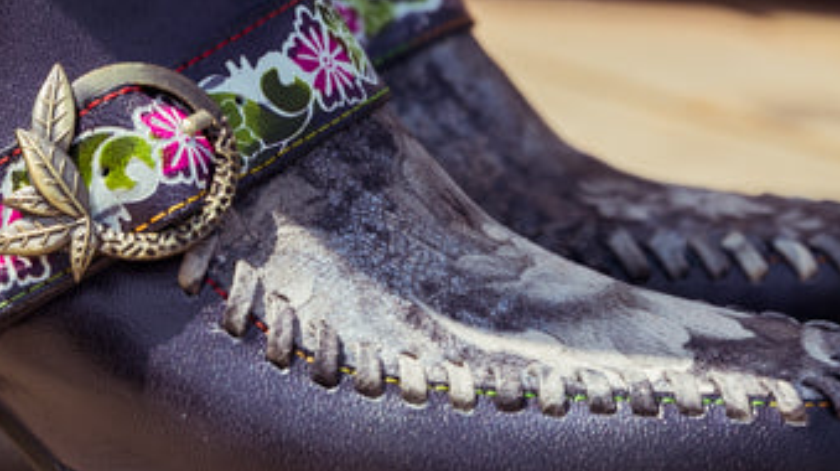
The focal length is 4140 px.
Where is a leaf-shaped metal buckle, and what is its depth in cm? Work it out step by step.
Position in the image: (65, 187)
Edge pixels: (3, 239), (221, 117)
Size in pixels = sqrt((221 - 3)**2 + (239 - 117)**2) = 250 px
Real size ~ 4.0 cm
Depth = focal length * real size / size in pixels = 4140 * 4.0 / 250 = 66.2 cm
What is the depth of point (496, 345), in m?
0.670
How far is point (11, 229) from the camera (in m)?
0.668
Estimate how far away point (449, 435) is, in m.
0.658
